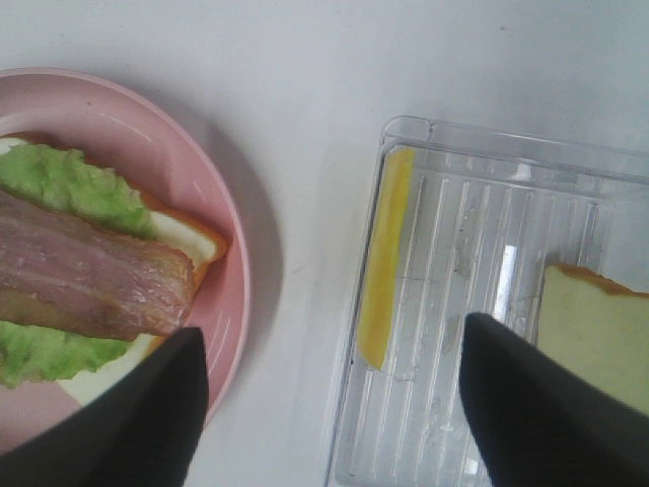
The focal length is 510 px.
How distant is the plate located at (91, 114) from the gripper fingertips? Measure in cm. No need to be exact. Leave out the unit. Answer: 20
